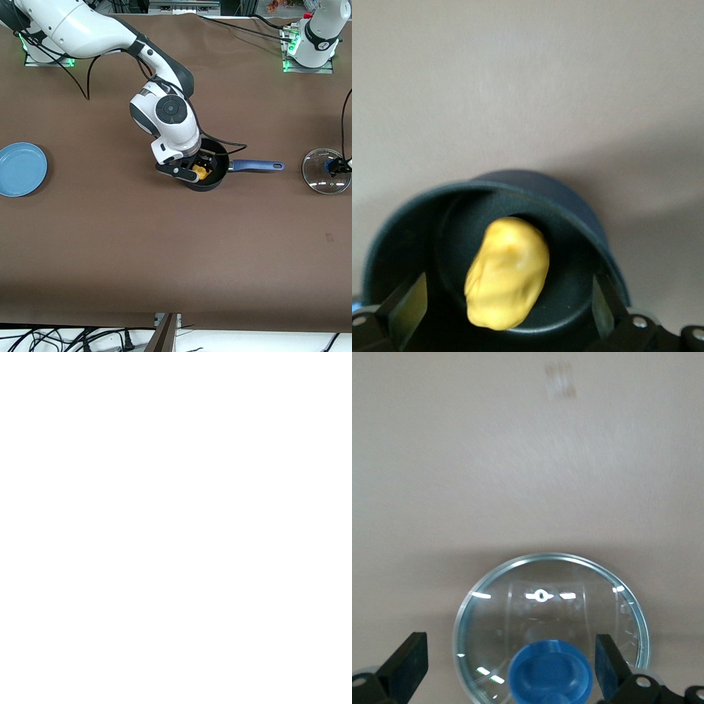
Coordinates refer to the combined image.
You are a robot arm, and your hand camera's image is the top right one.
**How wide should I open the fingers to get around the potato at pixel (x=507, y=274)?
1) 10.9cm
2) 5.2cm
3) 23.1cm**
2

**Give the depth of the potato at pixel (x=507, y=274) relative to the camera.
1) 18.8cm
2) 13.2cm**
1

